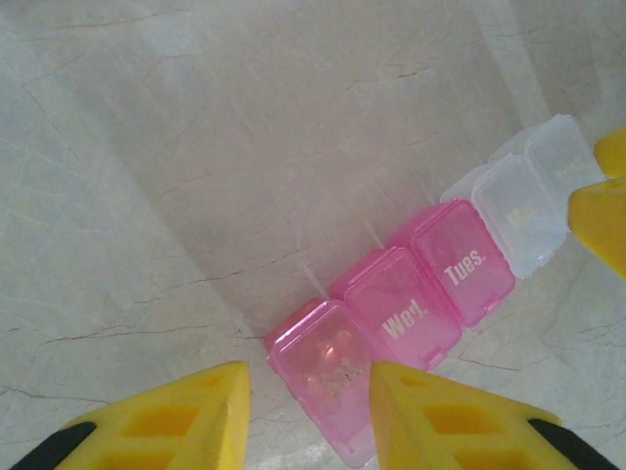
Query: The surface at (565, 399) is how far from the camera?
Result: 6.6 inches
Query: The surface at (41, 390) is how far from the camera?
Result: 4.5 inches
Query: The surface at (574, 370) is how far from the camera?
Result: 6.7 inches
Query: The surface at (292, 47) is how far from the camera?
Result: 5.5 inches
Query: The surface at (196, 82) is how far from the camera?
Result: 5.1 inches
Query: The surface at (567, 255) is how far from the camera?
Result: 6.7 inches
